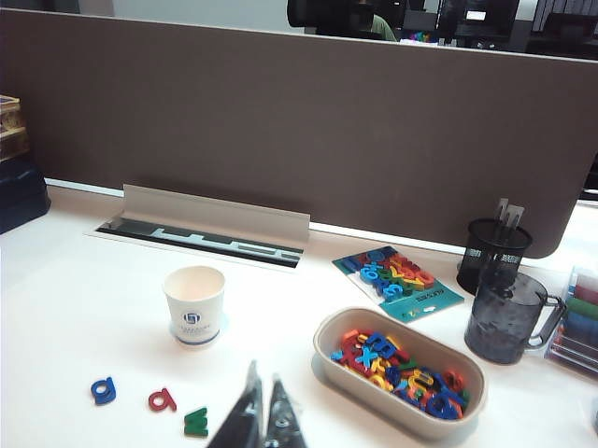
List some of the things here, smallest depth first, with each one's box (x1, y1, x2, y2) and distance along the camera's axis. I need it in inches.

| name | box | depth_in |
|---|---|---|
| gray plastic mug | [464, 269, 566, 364] | 19.5 |
| clear plastic box | [545, 266, 598, 378] | 20.7 |
| white paper cup | [163, 266, 225, 345] | 21.5 |
| black mesh pen holder | [457, 218, 533, 295] | 24.3 |
| dark blue box | [0, 158, 50, 234] | 29.5 |

